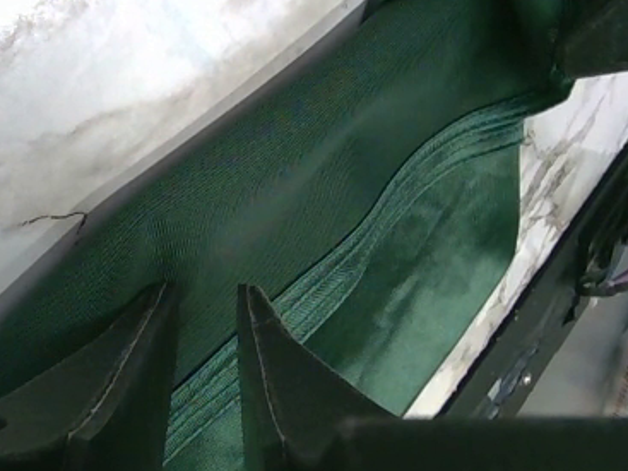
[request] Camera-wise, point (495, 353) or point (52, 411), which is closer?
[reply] Point (52, 411)
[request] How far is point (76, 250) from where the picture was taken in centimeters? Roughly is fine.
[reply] ~12 centimetres
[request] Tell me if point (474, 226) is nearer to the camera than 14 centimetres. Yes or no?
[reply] No
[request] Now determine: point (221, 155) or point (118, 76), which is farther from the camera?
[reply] Point (221, 155)
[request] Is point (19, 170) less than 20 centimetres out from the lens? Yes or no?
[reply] Yes
